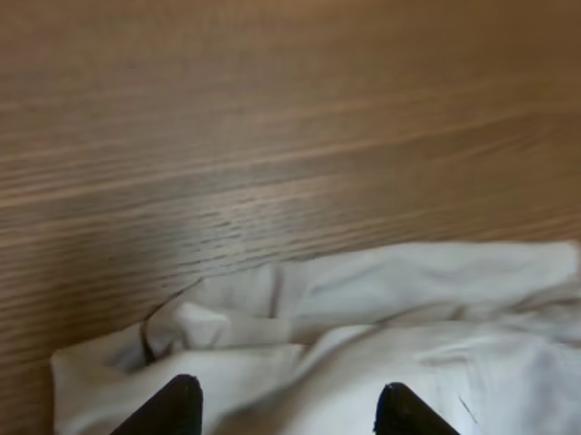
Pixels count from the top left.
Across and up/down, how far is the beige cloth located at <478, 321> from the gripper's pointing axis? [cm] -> right 9.8 centimeters, then down 7.6 centimeters
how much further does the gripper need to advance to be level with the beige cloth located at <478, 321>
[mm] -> 130 millimeters
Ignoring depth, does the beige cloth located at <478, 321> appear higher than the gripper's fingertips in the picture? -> yes
